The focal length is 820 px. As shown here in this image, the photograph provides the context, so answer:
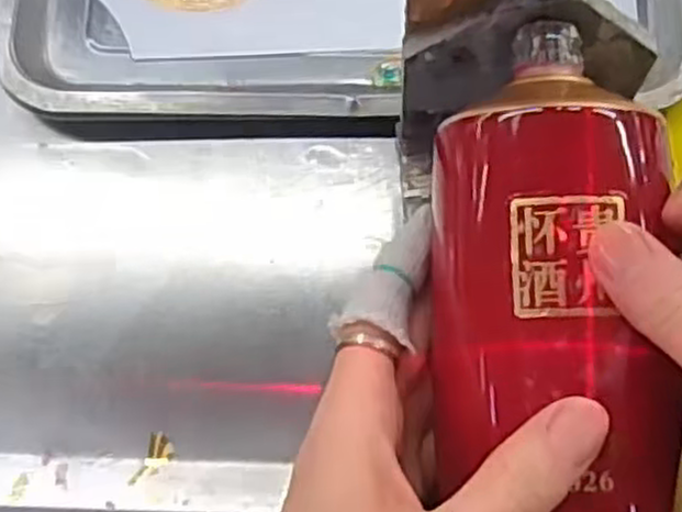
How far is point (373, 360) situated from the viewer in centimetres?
26.0

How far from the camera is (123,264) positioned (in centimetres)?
38.8

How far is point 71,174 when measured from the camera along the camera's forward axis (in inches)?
15.89

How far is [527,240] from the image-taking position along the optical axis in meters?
0.245

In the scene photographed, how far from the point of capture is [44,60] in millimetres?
407

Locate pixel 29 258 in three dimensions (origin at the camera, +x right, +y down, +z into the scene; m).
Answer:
(-0.142, 0.000, 0.392)

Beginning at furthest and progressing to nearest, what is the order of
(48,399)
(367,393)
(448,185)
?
(48,399) > (448,185) > (367,393)

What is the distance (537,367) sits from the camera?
0.792 feet

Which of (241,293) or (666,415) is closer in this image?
(666,415)

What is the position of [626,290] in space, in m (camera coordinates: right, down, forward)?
(0.082, 0.010, 0.231)

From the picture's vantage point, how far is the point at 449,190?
0.276 metres

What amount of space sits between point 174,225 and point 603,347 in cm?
22.2

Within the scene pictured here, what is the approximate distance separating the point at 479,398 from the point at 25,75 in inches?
10.75

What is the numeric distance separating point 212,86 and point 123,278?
0.101 meters

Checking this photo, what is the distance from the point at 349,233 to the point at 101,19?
0.558 feet

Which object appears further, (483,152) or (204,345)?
(204,345)

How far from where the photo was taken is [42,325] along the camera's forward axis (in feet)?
1.256

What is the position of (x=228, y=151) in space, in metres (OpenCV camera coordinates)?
(-0.054, -0.052, 0.404)

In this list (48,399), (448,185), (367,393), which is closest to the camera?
(367,393)

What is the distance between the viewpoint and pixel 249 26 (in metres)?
0.419

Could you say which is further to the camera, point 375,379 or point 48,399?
point 48,399

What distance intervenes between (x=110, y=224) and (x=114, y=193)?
1.5cm

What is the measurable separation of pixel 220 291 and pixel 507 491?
0.635 feet
